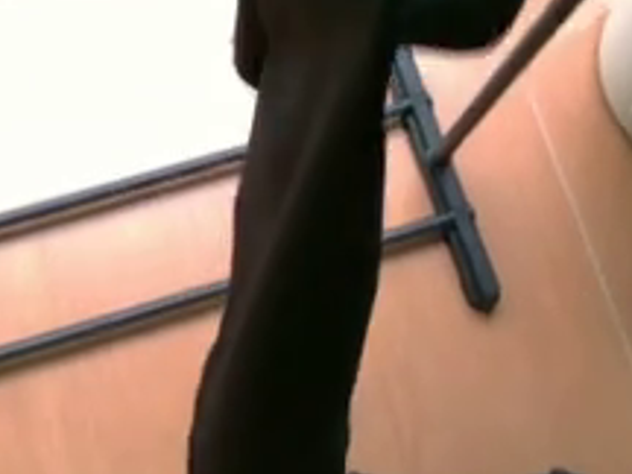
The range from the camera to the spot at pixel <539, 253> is 1.262 m.
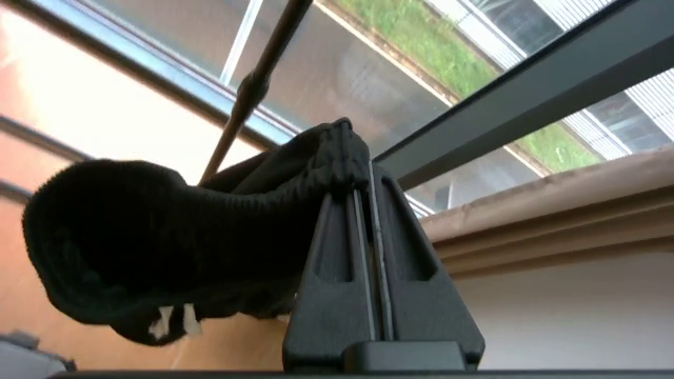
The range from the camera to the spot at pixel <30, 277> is 0.809 m.
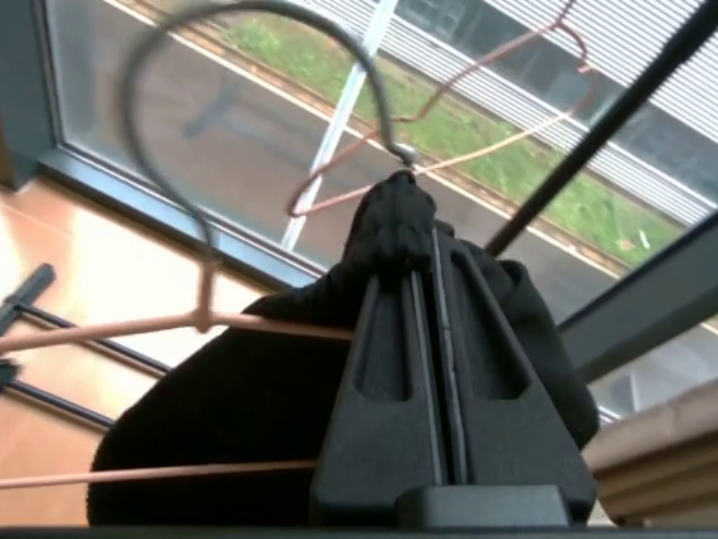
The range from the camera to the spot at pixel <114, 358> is 1.144 m.
